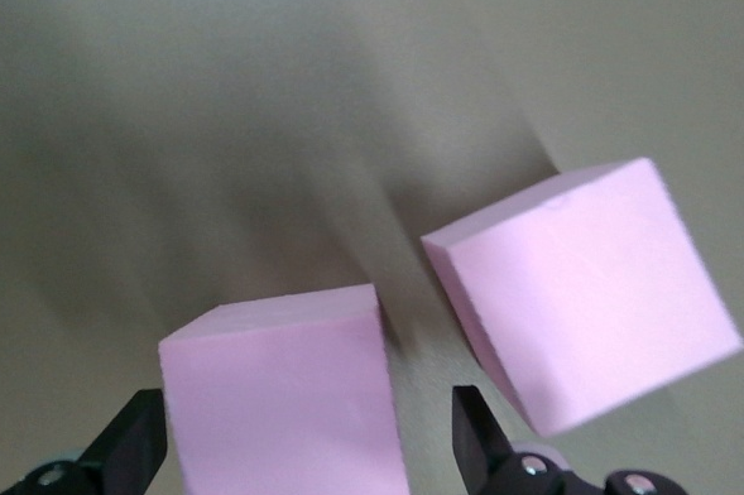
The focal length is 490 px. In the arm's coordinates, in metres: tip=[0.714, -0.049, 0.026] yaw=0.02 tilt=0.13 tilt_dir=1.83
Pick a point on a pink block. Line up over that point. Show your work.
Pink block: pixel (283, 412)
Where the gripper would land: (310, 395)
Gap right in the image ≈ -0.006 m
Gap up in the image ≈ 0.004 m
Image right, in the arm's axes = (cos(yaw), sin(yaw)) = (cos(0.02), sin(0.02)) = (1.000, 0.020)
Image up, in the arm's axes = (-sin(yaw), cos(yaw)) = (-0.020, 1.000)
Move = gap right × image right + gap up × image up = -0.006 × (1.000, 0.020) + 0.004 × (-0.020, 1.000) = (-0.006, 0.004) m
New position = tip + move = (0.714, -0.049) + (-0.006, 0.004) = (0.708, -0.045) m
Distance to move = √((-0.006)² + 0.004²) = 0.007 m
Lined up before moving (within 0.02 m)? 0.007 < 0.02, so yes
